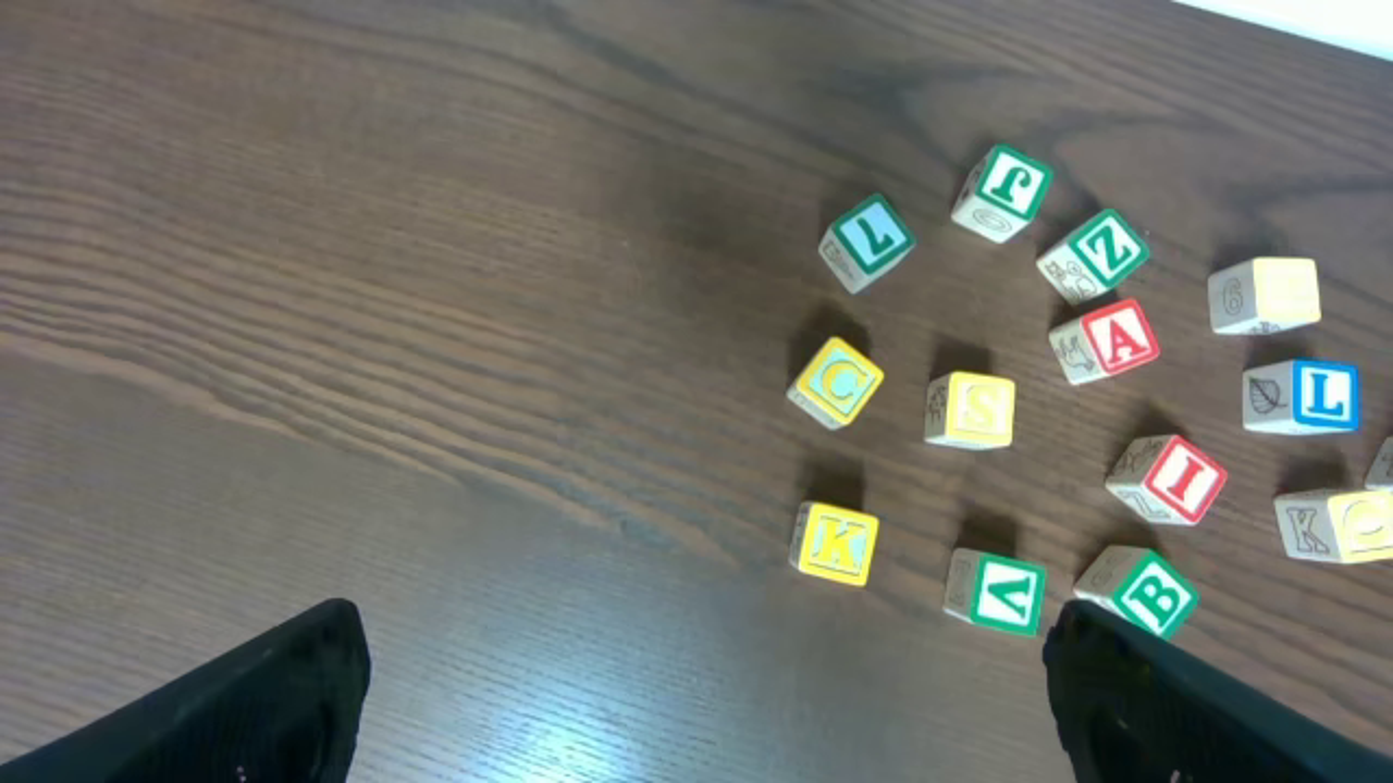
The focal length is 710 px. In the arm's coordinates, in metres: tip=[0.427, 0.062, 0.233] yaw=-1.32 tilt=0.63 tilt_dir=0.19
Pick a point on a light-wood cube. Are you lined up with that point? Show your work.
Light-wood cube: pixel (1167, 479)
Spot straight below the gripper: (674, 551)
Error right in the image ≈ 0.218 m
Error up in the image ≈ 0.035 m
Image right, in the arm's axes = (cos(yaw), sin(yaw)) = (cos(-1.32), sin(-1.32)) = (0.248, -0.969)
Image up, in the arm's axes = (-sin(yaw), cos(yaw)) = (0.969, 0.248)
Move = error right × image right + error up × image up = 0.218 × (0.248, -0.969) + 0.035 × (0.969, 0.248) = (0.088, -0.203) m
Goal = tip + move = (0.427, 0.062) + (0.088, -0.203) = (0.515, -0.141) m
Length of the move = √(0.088² + (-0.203)²) = 0.221 m
Lined up (within 0.02 m)? 0.221 ≥ 0.02, so no
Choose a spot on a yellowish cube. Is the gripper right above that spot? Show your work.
Yellowish cube: pixel (834, 388)
Spot straight below the gripper: (674, 551)
Error right in the image ≈ 0.069 m
Error up in the image ≈ 0.073 m
Image right, in the arm's axes = (cos(yaw), sin(yaw)) = (cos(-1.32), sin(-1.32)) = (0.248, -0.969)
Image up, in the arm's axes = (-sin(yaw), cos(yaw)) = (0.969, 0.248)
Move = error right × image right + error up × image up = 0.069 × (0.248, -0.969) + 0.073 × (0.969, 0.248) = (0.088, -0.049) m
Goal = tip + move = (0.427, 0.062) + (0.088, -0.049) = (0.515, 0.013) m
Length of the move = √(0.088² + (-0.049)²) = 0.101 m
Lined up (within 0.02 m)? 0.101 ≥ 0.02, so no
